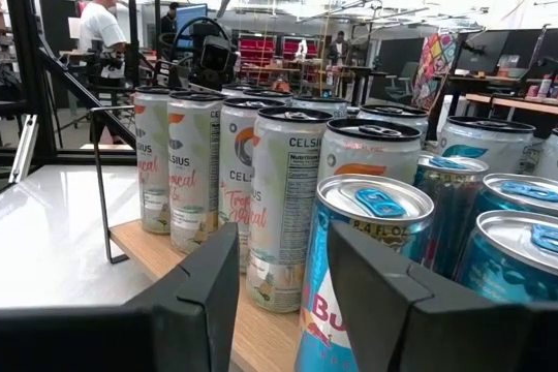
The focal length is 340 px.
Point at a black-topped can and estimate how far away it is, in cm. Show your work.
Location: (371, 148)
Edges: (322, 148), (418, 152)
Size in the image = sqrt((418 - 322)**2 + (152 - 148)**2) = 96 px
Real size ~ 5.1 cm
Depth = focal length * real size / size in the image = 340 * 5.1 / 96 = 18.1 cm
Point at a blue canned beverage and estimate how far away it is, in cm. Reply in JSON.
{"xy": [376, 203], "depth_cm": 14.7}
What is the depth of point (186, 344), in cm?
4.7
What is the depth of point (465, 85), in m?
3.497
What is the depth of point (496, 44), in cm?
348.7
